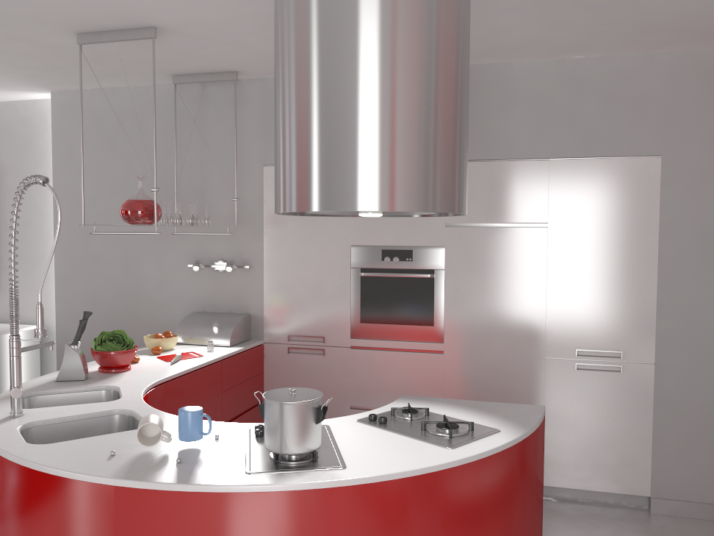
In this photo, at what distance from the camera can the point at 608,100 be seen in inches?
145

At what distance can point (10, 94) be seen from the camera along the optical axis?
4.81 meters

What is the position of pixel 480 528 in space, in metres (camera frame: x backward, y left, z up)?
(-2.12, -0.40, -0.85)

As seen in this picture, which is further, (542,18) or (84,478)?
(542,18)

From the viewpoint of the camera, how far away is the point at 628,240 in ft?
12.1

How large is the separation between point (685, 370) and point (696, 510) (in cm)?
79

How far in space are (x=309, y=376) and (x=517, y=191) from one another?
69.2 inches

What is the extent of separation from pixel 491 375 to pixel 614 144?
1.51 metres

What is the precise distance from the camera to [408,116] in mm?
1889

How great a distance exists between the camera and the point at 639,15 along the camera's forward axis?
118 inches

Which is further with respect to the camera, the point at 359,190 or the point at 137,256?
the point at 137,256

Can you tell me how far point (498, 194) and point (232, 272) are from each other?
1810 millimetres

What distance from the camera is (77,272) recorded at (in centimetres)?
470

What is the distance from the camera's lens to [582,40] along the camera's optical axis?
3.41 metres

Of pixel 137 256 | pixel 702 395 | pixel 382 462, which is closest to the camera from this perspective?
pixel 382 462

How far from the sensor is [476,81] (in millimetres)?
3886

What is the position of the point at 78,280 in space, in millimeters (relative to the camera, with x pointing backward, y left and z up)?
(-4704, 2012, -90)

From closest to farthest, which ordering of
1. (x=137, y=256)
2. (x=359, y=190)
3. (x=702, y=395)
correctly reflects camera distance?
(x=359, y=190)
(x=702, y=395)
(x=137, y=256)

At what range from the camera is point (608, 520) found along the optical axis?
3631mm

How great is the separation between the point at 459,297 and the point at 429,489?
2087 mm

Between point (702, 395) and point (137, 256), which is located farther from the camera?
point (137, 256)

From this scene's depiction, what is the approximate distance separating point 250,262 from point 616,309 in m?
2.30

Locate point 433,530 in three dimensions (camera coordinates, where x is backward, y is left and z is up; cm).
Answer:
(-200, -24, -81)
